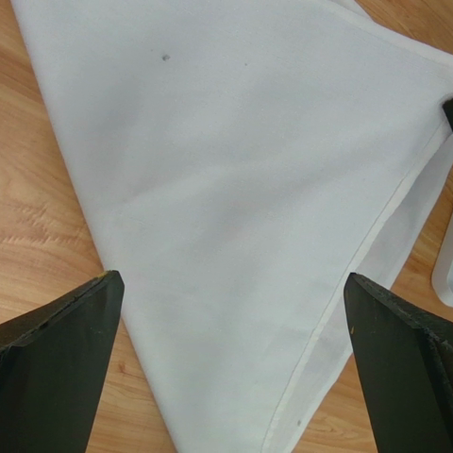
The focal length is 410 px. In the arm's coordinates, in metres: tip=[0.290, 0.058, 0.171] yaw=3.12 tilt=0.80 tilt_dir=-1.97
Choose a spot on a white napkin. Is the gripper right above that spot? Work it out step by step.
White napkin: pixel (247, 118)
Spot straight below the gripper: (156, 223)
Gap right in the picture ~ 0.067 m
Gap up in the picture ~ 0.078 m
Picture right, in the arm's axes = (cos(yaw), sin(yaw)) = (cos(3.12), sin(3.12)) = (-1.000, 0.022)
Picture up, in the arm's axes = (-sin(yaw), cos(yaw)) = (-0.022, -1.000)
Move = gap right * picture right + gap up * picture up = 0.067 * (-1.000, 0.022) + 0.078 * (-0.022, -1.000) = (-0.069, -0.077) m
New position = tip + move = (0.290, 0.058) + (-0.069, -0.077) = (0.221, -0.019) m
Distance to move = sqrt((-0.069)**2 + (-0.077)**2) = 0.103 m
Lined up (within 0.02 m)? 0.103 >= 0.02, so no
